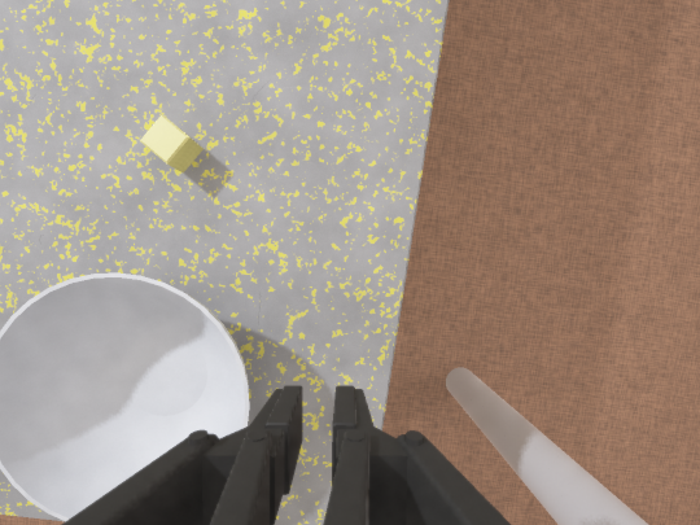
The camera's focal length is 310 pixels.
- What's the camera depth reading for the block near (171, 144)? (in cm) Roughly is fine. Digits only.
= 25
- How long would a straight line from the block near (171, 144) to the bowl near (105, 385) be? (in cm) Roughly is fine. Digits only.
= 22
- What's the distance from my viewpoint to the spot at pixel (468, 49)? (in cm) Roughly is fine. Digits only.
= 93
- From this vantage point, how far off is the bowl near (105, 385)? (in cm) Roughly is fine. Digits only.
= 27
- How far off is the spot at pixel (357, 314) from the spot at pixel (477, 262)? (in cm) Roughly is fine. Digits only.
= 76
- Estimate the camera's range to the spot at pixel (256, 104). (in cm) Roughly is fine. Digits only.
= 28
- The spot at pixel (501, 288) to the spot at pixel (468, 49), how far? (in cm) Roughly is fine. Digits only.
= 70
- Looking at this photo, is the spot at pixel (158, 306) or the spot at pixel (477, 262) farther from where the picture was taken?
= spot at pixel (477, 262)
